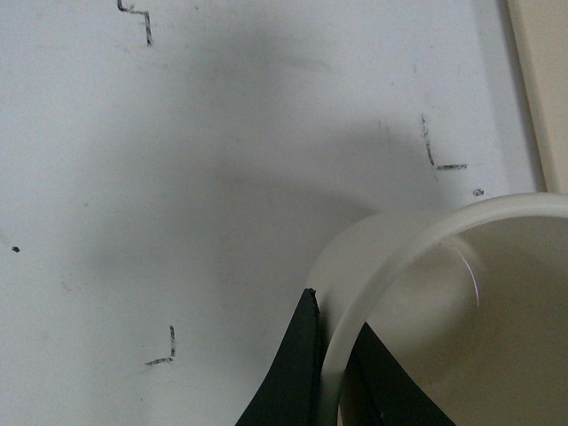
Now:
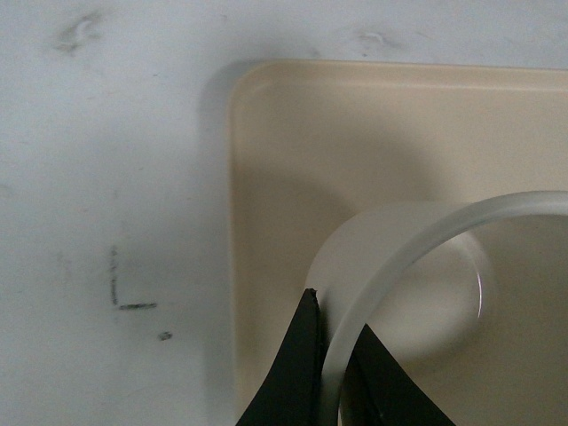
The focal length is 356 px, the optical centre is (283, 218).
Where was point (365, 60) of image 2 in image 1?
out of view
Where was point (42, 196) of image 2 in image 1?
[354, 71]
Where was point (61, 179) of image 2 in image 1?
[367, 56]
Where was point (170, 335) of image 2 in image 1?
[485, 190]
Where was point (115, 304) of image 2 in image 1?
[435, 164]
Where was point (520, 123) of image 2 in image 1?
out of view
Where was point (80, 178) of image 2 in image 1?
[383, 55]
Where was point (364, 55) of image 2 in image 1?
out of view
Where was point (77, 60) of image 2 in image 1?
out of view
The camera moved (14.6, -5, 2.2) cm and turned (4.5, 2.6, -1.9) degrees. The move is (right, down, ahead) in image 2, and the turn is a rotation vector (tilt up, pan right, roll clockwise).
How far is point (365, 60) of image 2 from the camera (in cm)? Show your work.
In image 1: out of view, so can't triangulate
Depth ≈ 20.9 cm
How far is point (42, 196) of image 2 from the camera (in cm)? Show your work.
In image 1: (354, 71)
Lens distortion: small
With the camera's turn undone = (354, 71) rotated by (-4.5, -2.6, 1.9) degrees = (340, 106)
Shift in x = 340 - 42 = 298 px
Pixels from centre = 340 - 283 = 57 px
Depth = (focal length · move right - pixels from centre · move ahead) / shift = (356 · 14.6 - 57 · 2.2) / 298 = (5197.6 - 125.4) / 298 = 5072.2 / 298 = 17.0 cm
